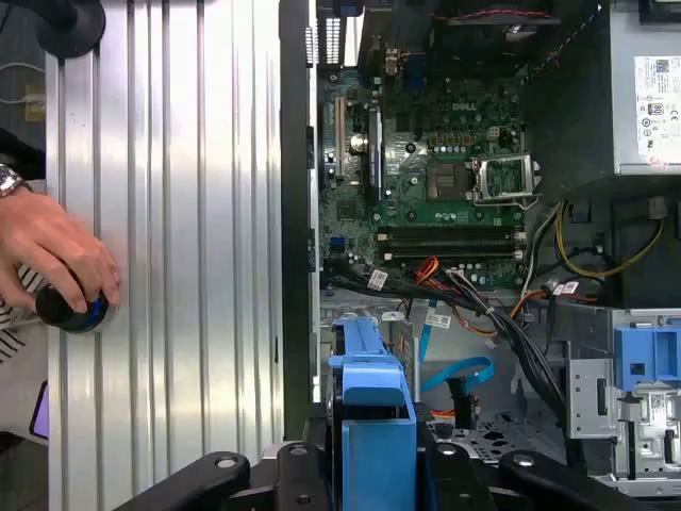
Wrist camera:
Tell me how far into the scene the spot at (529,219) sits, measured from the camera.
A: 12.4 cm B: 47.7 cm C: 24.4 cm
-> B
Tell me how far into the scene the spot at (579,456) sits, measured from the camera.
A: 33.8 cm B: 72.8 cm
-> A
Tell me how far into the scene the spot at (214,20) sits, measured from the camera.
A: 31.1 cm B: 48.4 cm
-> B
